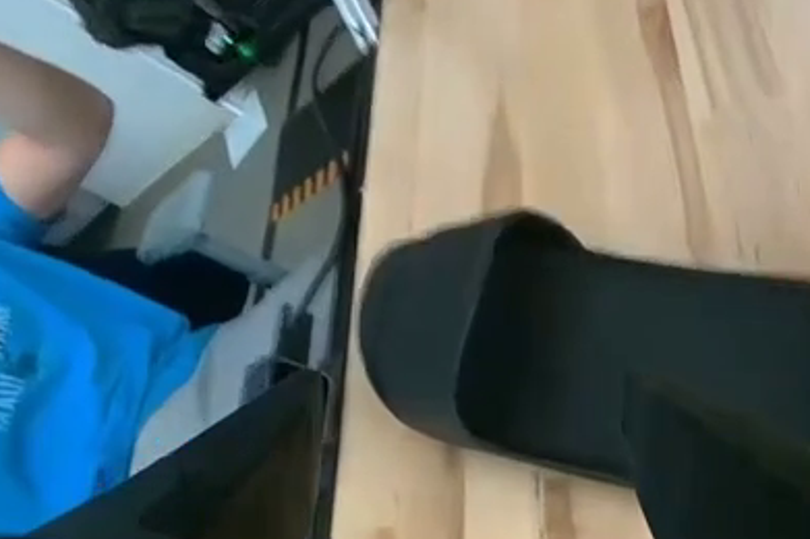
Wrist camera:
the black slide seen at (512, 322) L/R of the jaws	Right
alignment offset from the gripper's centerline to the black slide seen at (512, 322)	Right by 1.2in and down by 2.3in
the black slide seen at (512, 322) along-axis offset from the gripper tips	6.4in
